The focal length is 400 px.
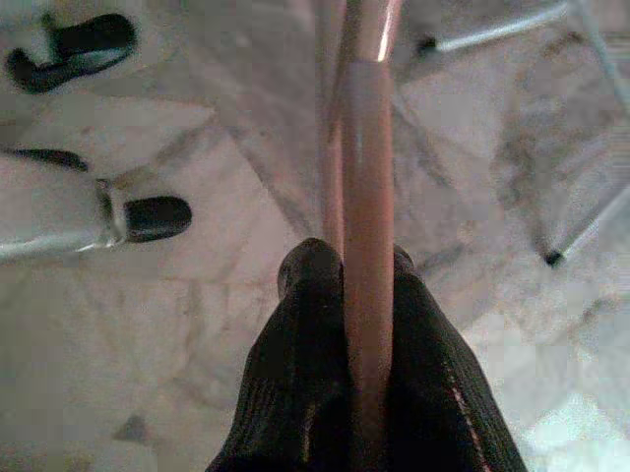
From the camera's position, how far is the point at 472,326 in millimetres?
753

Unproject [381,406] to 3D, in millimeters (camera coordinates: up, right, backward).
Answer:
(-25, 10, -58)

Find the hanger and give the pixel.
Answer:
[366,147]

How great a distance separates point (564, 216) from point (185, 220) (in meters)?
0.720

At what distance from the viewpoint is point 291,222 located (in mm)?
678

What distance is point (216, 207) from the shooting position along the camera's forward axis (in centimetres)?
65.7

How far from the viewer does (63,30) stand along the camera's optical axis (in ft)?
1.920

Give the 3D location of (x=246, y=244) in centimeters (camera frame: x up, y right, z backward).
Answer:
(-1.9, -11.5, -66.7)

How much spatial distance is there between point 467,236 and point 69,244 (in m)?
0.643

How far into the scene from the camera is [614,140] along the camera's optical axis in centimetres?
81.8

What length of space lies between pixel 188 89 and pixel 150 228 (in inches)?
9.17

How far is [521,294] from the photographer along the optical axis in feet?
2.540

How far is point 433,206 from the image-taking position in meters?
0.725

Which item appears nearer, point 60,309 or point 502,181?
point 60,309

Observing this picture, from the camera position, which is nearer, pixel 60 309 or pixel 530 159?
pixel 60 309

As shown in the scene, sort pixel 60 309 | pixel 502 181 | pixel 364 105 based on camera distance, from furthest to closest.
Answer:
pixel 502 181 > pixel 60 309 > pixel 364 105

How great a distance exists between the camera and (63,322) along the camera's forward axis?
2.039 ft

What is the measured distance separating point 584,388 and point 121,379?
896 mm
